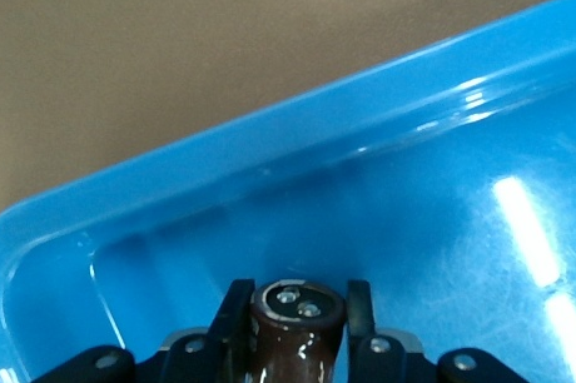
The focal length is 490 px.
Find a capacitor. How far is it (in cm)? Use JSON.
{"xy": [291, 364], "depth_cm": 13.4}
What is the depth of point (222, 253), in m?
0.16
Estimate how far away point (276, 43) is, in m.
0.15
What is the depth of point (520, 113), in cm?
14.6
